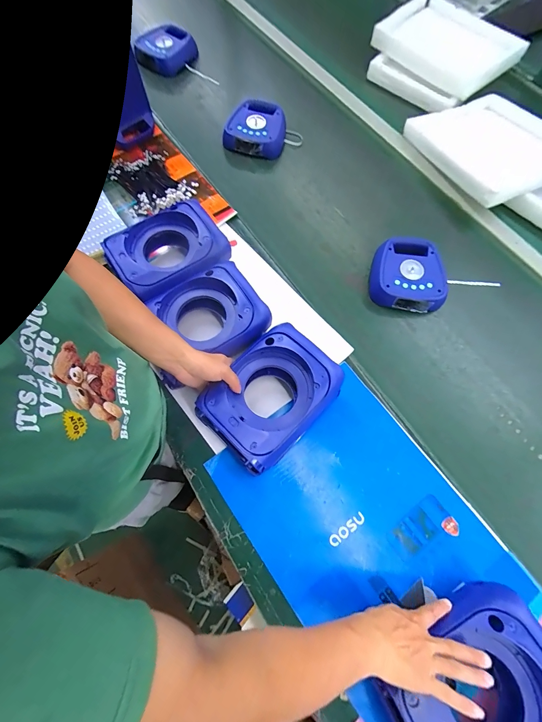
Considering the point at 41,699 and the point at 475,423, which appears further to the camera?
the point at 475,423

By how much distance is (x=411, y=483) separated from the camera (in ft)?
1.815

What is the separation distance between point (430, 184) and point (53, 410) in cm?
92.5

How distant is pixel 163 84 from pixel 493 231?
941mm

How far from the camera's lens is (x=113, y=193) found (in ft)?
2.371

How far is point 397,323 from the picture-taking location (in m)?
0.666

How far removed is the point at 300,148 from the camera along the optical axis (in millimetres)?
797

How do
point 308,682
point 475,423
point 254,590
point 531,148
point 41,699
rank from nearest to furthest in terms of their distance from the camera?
1. point 41,699
2. point 308,682
3. point 254,590
4. point 475,423
5. point 531,148

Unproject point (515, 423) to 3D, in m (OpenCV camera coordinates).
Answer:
(0.475, 0.123, 0.593)

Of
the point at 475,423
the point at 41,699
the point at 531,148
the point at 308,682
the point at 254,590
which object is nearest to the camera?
the point at 41,699

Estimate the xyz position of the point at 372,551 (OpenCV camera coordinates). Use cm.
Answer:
(17.2, 32.2, 51.6)

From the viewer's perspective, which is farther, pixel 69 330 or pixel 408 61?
pixel 408 61

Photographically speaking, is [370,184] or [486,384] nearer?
[486,384]

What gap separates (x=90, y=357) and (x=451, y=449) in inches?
25.27

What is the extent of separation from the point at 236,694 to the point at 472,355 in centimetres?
66.4

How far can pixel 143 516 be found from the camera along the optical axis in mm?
563

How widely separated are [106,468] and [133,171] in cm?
72.0

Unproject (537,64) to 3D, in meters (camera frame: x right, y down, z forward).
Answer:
(0.760, -0.845, 0.868)

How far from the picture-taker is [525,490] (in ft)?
1.843

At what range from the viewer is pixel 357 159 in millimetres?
828

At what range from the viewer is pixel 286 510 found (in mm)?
542

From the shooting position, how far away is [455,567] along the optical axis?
1.650 feet

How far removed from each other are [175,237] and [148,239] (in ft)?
0.172
